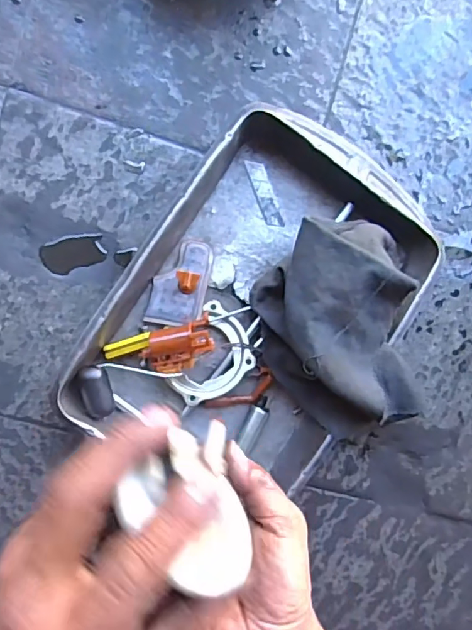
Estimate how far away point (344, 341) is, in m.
0.421
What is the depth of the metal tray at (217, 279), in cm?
48.8
